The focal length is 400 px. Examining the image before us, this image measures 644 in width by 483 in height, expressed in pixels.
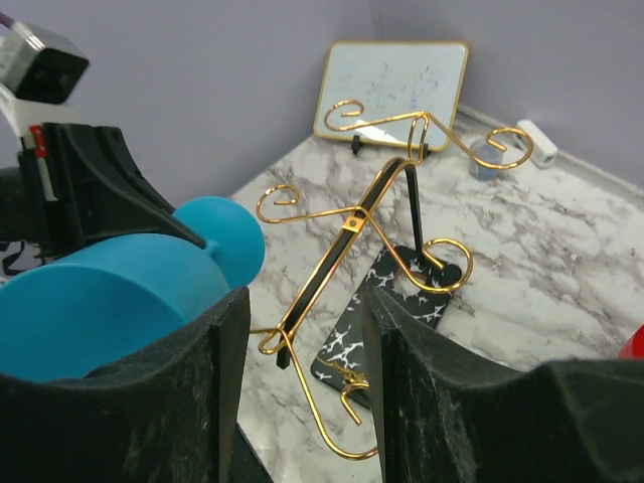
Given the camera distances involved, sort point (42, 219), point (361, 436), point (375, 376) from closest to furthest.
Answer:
point (375, 376)
point (42, 219)
point (361, 436)

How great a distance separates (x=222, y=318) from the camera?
0.107 metres

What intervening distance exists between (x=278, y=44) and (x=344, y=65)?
15.1 centimetres

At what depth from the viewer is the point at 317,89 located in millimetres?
919

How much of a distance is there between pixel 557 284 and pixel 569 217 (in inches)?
5.11

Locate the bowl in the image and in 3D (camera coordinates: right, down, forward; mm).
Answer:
(100, 302), at (-71, 19, 125)

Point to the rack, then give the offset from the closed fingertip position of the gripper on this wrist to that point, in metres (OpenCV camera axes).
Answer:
[348, 225], offset (0.032, -0.036, 0.252)

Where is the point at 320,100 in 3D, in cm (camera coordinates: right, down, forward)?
(-0.8, -31.9, 88.0)

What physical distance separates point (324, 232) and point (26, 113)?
1.802 ft

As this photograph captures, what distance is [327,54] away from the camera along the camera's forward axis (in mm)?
879

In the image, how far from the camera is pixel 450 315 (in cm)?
61.2

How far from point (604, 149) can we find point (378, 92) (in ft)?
1.396

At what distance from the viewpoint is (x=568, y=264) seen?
0.610 metres

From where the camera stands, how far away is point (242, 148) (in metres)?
0.879

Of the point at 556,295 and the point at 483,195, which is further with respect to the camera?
the point at 483,195

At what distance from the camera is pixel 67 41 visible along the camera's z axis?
265 millimetres

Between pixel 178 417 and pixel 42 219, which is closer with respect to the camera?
pixel 178 417

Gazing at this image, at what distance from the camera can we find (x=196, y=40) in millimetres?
698

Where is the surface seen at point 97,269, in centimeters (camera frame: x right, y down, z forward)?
(-7.0, 0.8, 12.2)
